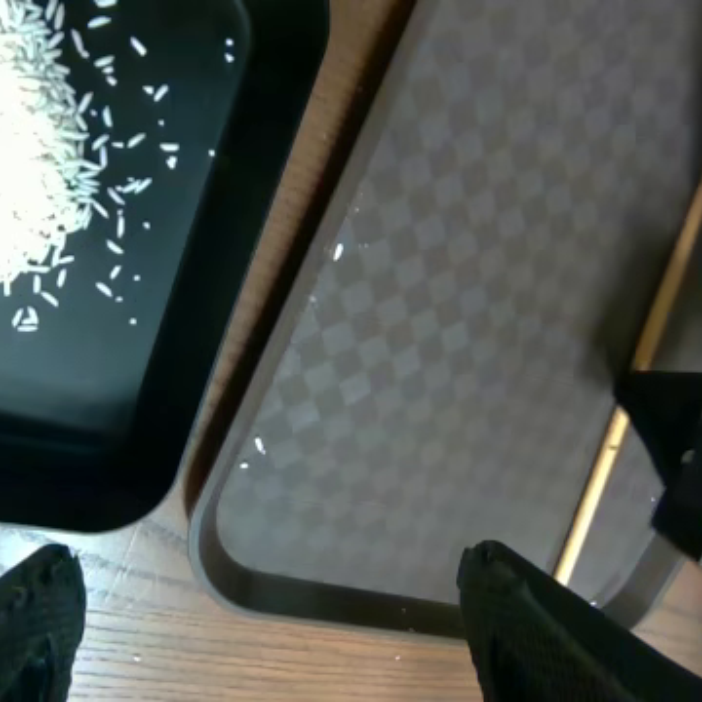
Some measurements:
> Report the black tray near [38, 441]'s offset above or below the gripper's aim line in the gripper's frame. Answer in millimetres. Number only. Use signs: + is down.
59
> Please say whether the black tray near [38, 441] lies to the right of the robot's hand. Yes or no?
no
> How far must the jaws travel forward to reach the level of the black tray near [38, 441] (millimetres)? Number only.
122
